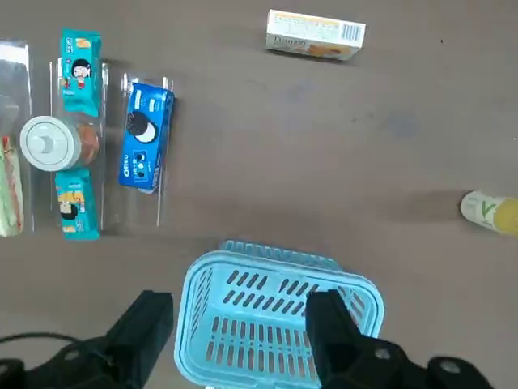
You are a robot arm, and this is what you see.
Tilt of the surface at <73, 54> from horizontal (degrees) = 4
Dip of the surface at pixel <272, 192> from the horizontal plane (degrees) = 0
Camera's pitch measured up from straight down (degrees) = 10
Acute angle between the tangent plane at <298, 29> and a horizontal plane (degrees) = 4
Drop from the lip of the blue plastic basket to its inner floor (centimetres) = 17.3
